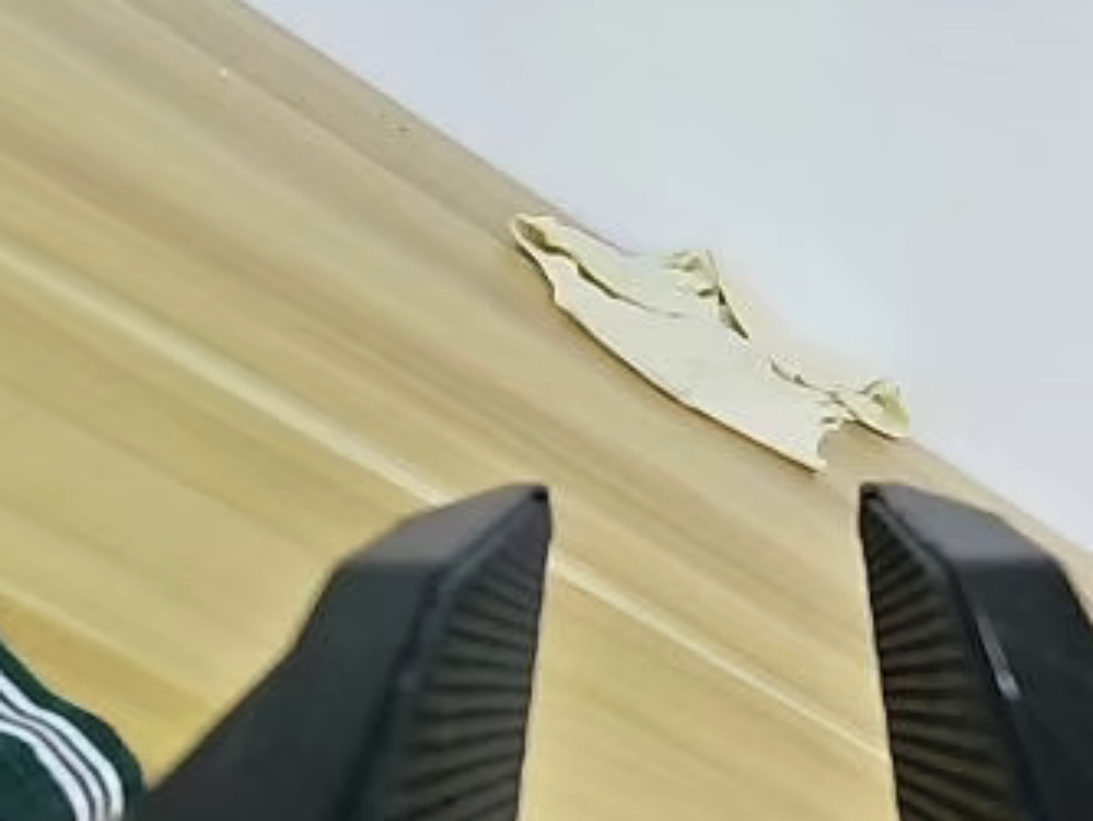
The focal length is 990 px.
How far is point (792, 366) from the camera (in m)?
0.621
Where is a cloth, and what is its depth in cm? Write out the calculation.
Location: (671, 316)
Edges: (539, 217), (834, 426)
Span in pixels = sqrt((834 - 539)**2 + (426 - 217)**2) = 362 px
Actual span ~ 21.7 cm
Depth = focal length * actual span / span in pixels = 990 * 21.7 / 362 = 59.3 cm
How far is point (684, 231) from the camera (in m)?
0.603
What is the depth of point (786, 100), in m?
0.572
